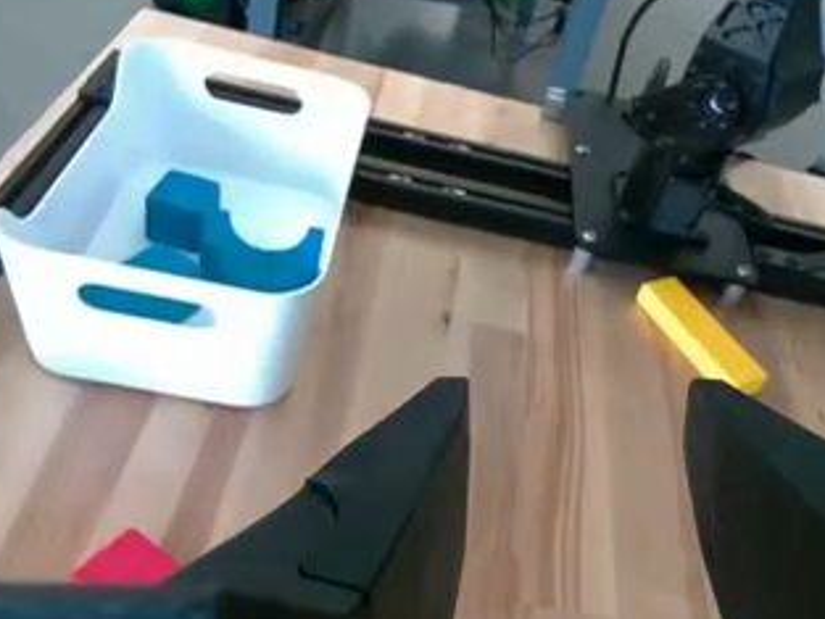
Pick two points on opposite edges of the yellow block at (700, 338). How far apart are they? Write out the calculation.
Actual size ≈ 9.5 cm
Edge pixels: (647, 282), (753, 393)
Apparent size = √((753 − 647)² + (393 − 282)²) = 153 px
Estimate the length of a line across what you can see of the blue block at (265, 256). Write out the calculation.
Actual size ≈ 5.8 cm
Edge pixels: (204, 247), (319, 264)
Apparent size = √((319 − 204)² + (264 − 247)²) = 116 px
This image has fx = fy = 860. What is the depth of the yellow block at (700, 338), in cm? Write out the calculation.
Depth = focal length × actual size / apparent size = 860 × 9.5 / 153 = 53.4 cm
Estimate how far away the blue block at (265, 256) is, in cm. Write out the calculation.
Depth = focal length × actual size / apparent size = 860 × 5.8 / 116 = 43.0 cm
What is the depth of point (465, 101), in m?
0.68
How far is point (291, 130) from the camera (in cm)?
51.5
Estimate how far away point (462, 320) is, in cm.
49.5
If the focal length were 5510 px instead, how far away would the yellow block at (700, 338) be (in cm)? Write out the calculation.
Depth = focal length × actual size / apparent size = 5510 × 9.5 / 153 = 342.1 cm
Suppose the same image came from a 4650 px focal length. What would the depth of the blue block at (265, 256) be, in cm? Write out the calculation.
Depth = focal length × actual size / apparent size = 4650 × 5.8 / 116 = 232.5 cm
